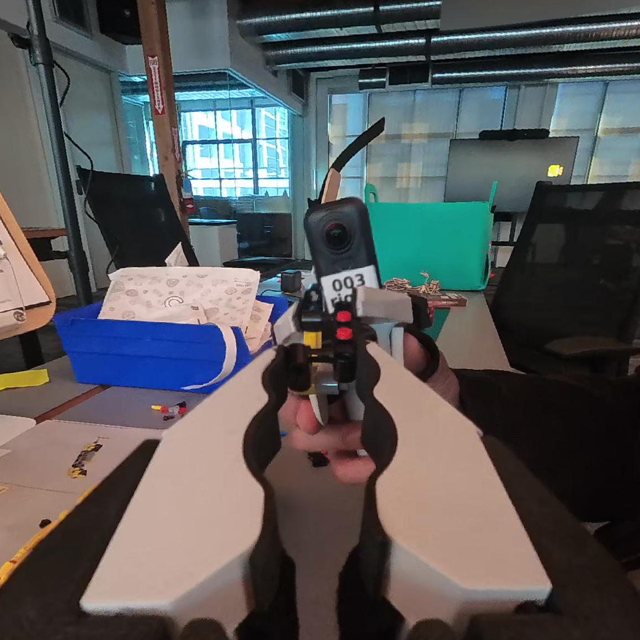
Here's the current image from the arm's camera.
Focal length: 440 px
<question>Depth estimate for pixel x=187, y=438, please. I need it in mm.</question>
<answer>91 millimetres</answer>
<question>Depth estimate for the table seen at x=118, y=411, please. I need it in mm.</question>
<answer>560 millimetres</answer>
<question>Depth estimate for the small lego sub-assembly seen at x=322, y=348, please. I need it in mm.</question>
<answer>155 millimetres</answer>
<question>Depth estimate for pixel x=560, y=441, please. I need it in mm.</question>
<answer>339 millimetres</answer>
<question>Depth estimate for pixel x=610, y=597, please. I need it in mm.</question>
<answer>58 millimetres</answer>
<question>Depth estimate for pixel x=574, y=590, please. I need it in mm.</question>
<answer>58 millimetres</answer>
